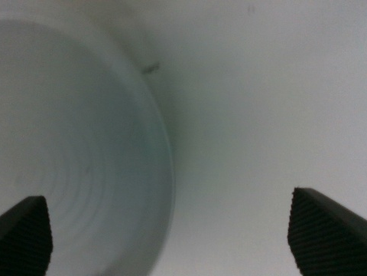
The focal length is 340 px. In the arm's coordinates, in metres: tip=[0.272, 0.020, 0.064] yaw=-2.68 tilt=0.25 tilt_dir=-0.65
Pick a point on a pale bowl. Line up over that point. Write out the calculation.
Pale bowl: pixel (29, 153)
Going straight down, the gripper lands at: (183, 184)
Gap right in the image ≈ -0.087 m
Gap up in the image ≈ 0.014 m
Image right, in the arm's axes = (cos(yaw), sin(yaw)) = (cos(-2.68), sin(-2.68)) = (-0.895, -0.445)
Image up, in the arm's axes = (-sin(yaw), cos(yaw)) = (0.445, -0.895)
Move = gap right * image right + gap up * image up = -0.087 * (-0.895, -0.445) + 0.014 * (0.445, -0.895) = (0.084, 0.026) m
Target = tip + move = (0.272, 0.020) + (0.084, 0.026) = (0.356, 0.046) m
Distance to move = sqrt(0.084^2 + 0.026^2) = 0.088 m
Lined up before the move (within 0.02 m)? 0.088 >= 0.02, so no
